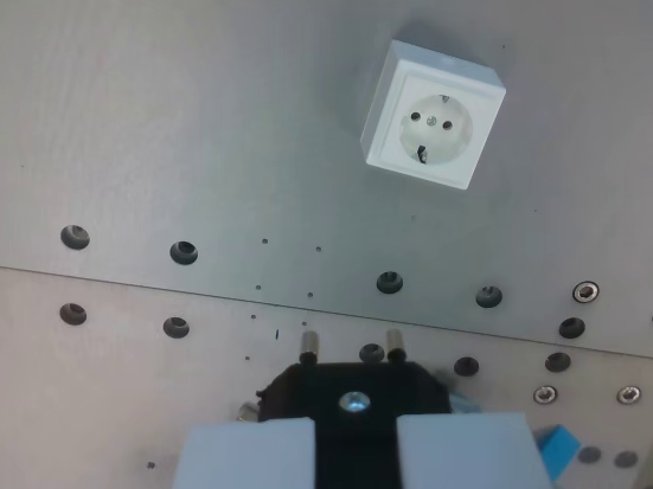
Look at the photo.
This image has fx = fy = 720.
distance from camera to the bench at pixel (134, 104)? I need it in mm. No need to be exact. Just the number.
434
distance from camera to pixel (570, 199)? I need it in mm. No need to be exact. Just the number.
459
distance from camera to pixel (558, 400)? I need it in mm. No need to be exact. Just the number.
534
distance from camera to pixel (513, 117)? I need it in mm. No need to be exact. Just the number.
435
distance from camera to pixel (505, 319)? I need it in mm. No need to be exact. Just the number.
499
